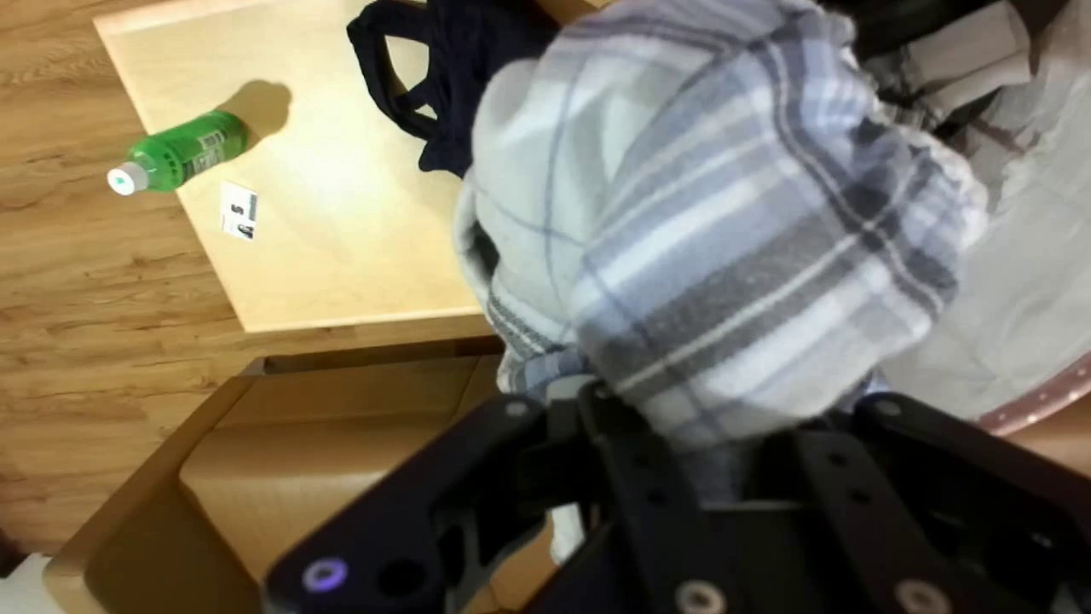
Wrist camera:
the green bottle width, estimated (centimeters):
6.1
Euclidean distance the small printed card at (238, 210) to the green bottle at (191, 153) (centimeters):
17.5
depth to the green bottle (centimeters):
76.9
